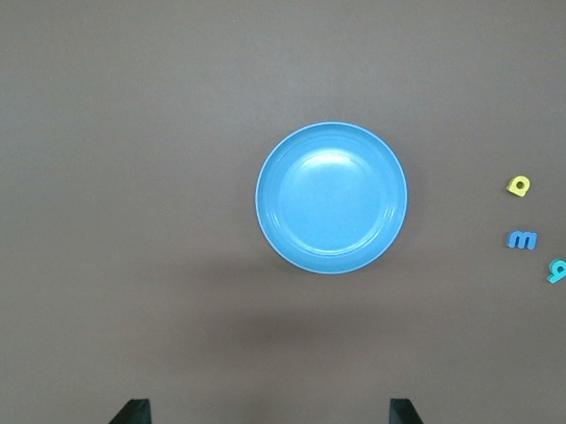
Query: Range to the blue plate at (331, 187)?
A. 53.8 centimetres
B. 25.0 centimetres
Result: A. 53.8 centimetres
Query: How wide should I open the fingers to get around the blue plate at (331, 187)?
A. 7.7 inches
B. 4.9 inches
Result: A. 7.7 inches
